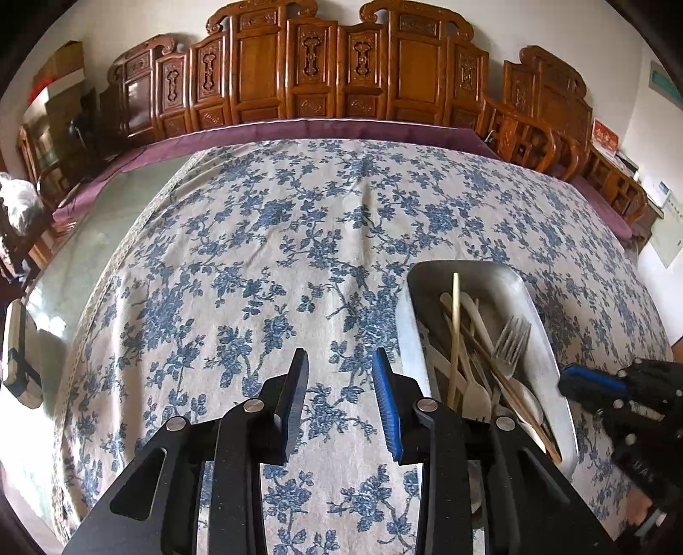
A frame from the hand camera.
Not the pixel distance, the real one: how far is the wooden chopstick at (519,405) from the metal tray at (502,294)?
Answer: around 0.111 m
